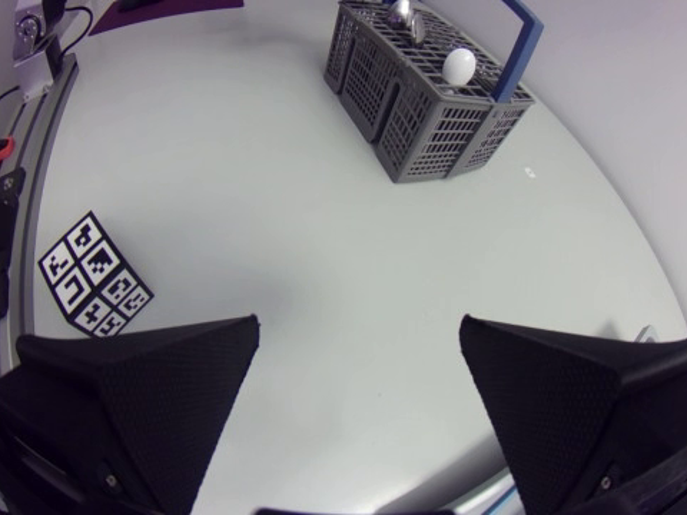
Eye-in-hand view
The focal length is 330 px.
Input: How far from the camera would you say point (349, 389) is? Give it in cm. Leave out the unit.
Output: 23
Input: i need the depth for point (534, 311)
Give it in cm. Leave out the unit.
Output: 29
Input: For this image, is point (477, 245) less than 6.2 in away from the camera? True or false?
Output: false
